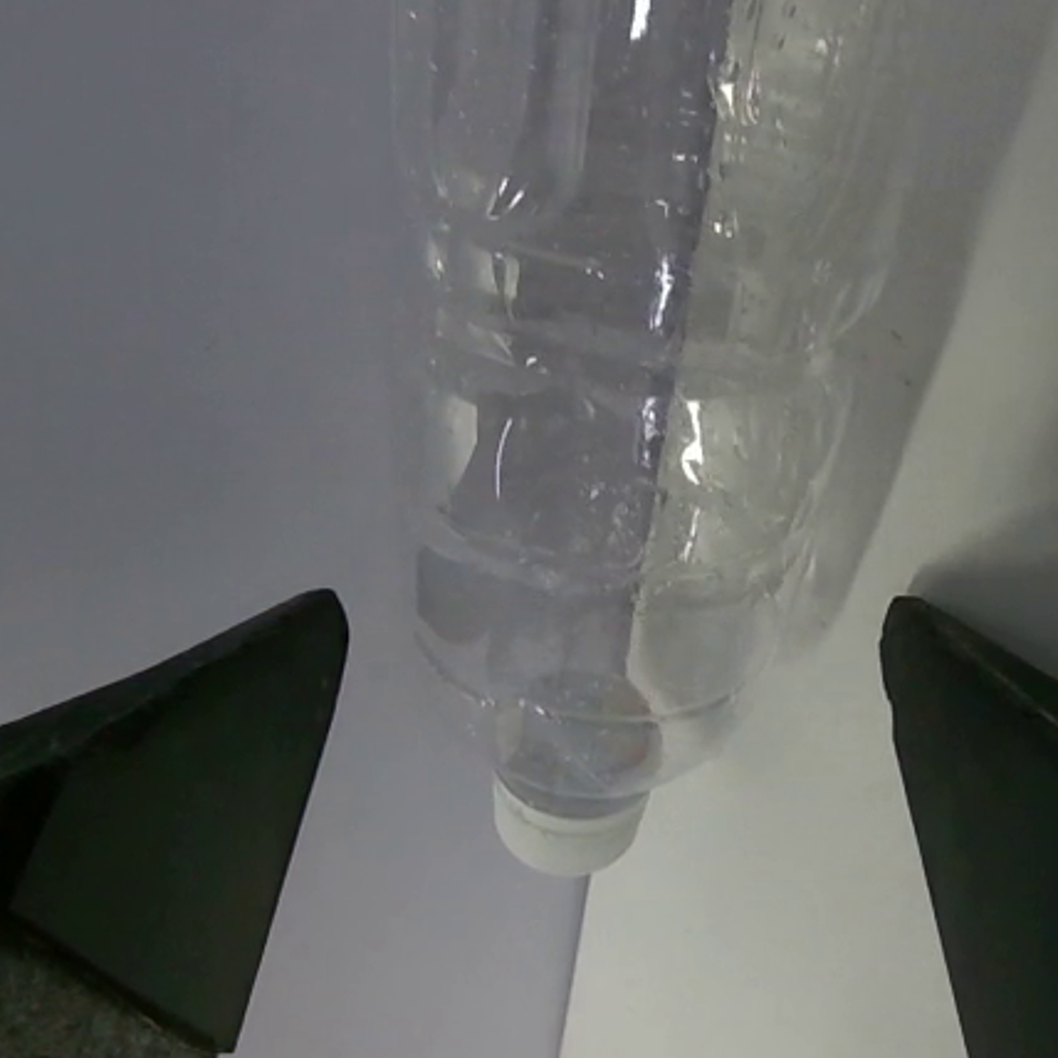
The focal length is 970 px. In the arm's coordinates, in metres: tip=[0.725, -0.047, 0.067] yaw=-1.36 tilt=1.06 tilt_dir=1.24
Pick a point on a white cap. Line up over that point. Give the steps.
White cap: pixel (567, 849)
Spot straight below the gripper: (637, 612)
Error right in the picture ~ 0.001 m
Error up in the picture ~ -0.040 m
Picture right, in the arm's axes = (cos(yaw), sin(yaw)) = (cos(-1.36), sin(-1.36)) = (0.209, -0.978)
Picture up, in the arm's axes = (-sin(yaw), cos(yaw)) = (0.978, 0.209)
Move = error right * picture right + error up * picture up = 0.001 * (0.209, -0.978) + (-0.040) * (0.978, 0.209) = (-0.039, -0.009) m
Goal = tip + move = (0.725, -0.047) + (-0.039, -0.009) = (0.686, -0.056) m
Distance to move = sqrt((-0.039)**2 + (-0.009)**2) = 0.040 m
Lined up to begin with (within 0.02 m)? 0.040 >= 0.02, so no
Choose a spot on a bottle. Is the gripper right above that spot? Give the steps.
Bottle: pixel (651, 102)
Spot straight below the gripper: (637, 612)
Error right in the picture ~ 0.002 m
Error up in the picture ~ 0.074 m
Picture right, in the arm's axes = (cos(yaw), sin(yaw)) = (cos(-1.36), sin(-1.36)) = (0.209, -0.978)
Picture up, in the arm's axes = (-sin(yaw), cos(yaw)) = (0.978, 0.209)
Move = error right * picture right + error up * picture up = 0.002 * (0.209, -0.978) + 0.074 * (0.978, 0.209) = (0.073, 0.014) m
Goal = tip + move = (0.725, -0.047) + (0.073, 0.014) = (0.798, -0.033) m
Distance to move = sqrt(0.073**2 + 0.014**2) = 0.074 m
Lined up (within 0.02 m)? 0.074 >= 0.02, so no
